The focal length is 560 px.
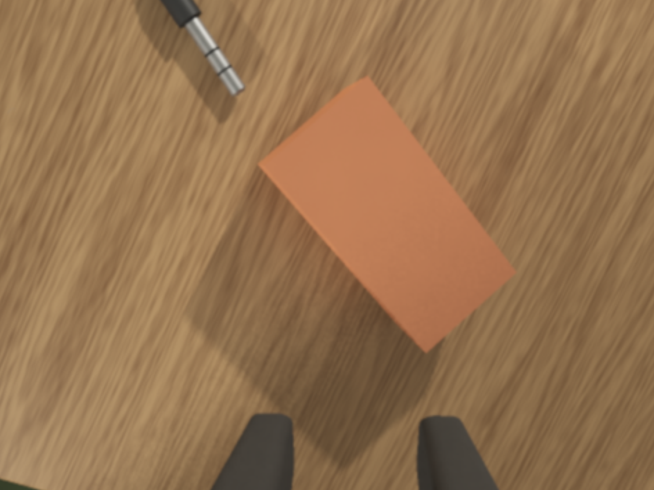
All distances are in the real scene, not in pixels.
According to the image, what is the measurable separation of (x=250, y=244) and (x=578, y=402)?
17.6cm

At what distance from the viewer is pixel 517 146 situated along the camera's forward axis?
23.9 centimetres

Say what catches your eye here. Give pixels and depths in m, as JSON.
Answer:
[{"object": "plug", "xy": [193, 24], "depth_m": 0.202}, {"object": "block", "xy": [388, 213], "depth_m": 0.196}]

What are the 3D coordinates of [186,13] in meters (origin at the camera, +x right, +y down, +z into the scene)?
(-0.049, -0.081, 0.199)

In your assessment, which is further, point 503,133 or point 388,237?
point 503,133

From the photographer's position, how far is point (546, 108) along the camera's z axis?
239 mm

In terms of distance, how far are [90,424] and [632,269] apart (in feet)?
0.819

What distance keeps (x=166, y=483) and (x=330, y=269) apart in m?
0.115

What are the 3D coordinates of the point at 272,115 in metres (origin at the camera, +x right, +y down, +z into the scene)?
(-0.021, -0.050, 0.220)

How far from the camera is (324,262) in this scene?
0.233 metres

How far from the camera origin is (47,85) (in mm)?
204

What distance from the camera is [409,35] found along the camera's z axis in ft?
0.735

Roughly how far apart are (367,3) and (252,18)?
0.045m

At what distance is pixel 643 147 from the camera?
250 millimetres

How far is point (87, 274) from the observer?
217 millimetres

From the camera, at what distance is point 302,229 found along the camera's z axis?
0.229 meters
